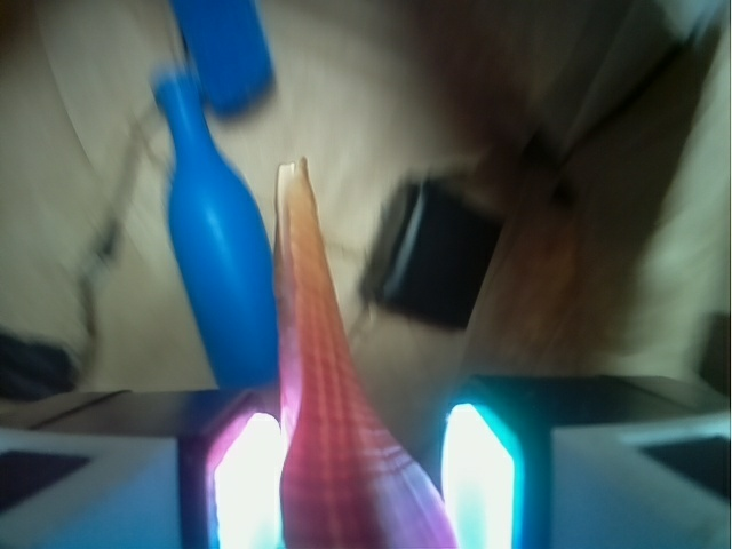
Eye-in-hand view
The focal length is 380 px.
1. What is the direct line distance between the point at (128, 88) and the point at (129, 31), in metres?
0.025 metres
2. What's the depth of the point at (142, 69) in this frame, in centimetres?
15.0 centimetres
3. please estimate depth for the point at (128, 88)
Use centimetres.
14.9 centimetres
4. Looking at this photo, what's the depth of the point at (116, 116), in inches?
5.9 inches
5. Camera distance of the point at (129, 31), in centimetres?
14.7 centimetres
